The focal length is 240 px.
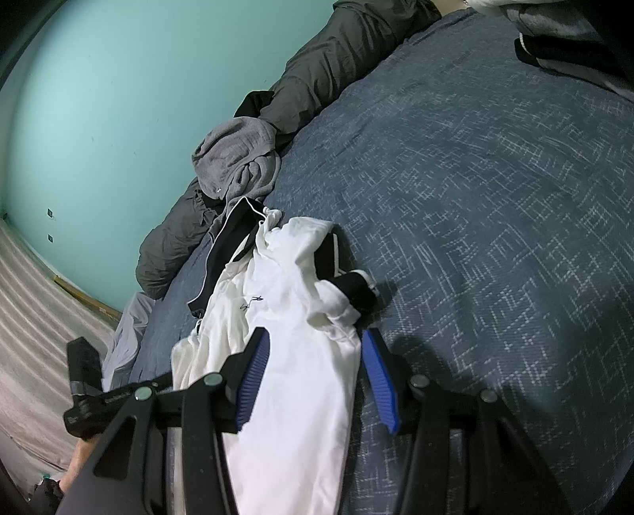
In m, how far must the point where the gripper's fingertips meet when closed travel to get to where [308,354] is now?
0.039

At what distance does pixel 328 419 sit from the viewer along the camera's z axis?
12.0cm

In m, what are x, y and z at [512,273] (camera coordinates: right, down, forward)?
(0.097, 0.002, 0.091)

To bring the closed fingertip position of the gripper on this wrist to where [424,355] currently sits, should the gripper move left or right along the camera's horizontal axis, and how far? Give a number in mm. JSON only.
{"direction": "right", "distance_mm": 56}

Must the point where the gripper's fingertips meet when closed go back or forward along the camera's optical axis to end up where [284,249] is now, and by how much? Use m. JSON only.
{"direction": "forward", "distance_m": 0.080}

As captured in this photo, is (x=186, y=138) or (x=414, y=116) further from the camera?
(x=186, y=138)

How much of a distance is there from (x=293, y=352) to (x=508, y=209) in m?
0.175

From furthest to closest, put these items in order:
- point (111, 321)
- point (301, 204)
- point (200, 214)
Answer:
point (111, 321) → point (200, 214) → point (301, 204)

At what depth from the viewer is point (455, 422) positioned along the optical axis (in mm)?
63

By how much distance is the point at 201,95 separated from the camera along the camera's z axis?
0.780m

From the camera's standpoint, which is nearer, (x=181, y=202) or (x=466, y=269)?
(x=466, y=269)

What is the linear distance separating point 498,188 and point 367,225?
0.116 m

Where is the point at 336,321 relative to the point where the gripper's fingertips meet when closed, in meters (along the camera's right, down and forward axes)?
(0.011, -0.005, 0.016)

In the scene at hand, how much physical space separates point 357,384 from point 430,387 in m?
0.067

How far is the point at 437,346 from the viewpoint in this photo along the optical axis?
0.359 feet

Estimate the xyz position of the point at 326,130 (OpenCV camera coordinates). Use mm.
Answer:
(25, -322, 497)

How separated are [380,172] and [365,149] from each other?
0.269 feet

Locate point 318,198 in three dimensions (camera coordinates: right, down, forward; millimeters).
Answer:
(3, -97, 318)

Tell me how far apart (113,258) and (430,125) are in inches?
73.79

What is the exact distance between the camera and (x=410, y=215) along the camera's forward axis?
0.174m

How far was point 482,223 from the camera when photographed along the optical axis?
0.119m

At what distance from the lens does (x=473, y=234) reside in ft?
0.400

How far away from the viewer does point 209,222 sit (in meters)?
0.846

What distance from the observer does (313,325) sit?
150 mm

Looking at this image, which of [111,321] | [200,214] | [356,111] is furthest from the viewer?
[111,321]

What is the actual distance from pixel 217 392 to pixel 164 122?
1.257 meters

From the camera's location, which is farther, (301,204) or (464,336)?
(301,204)
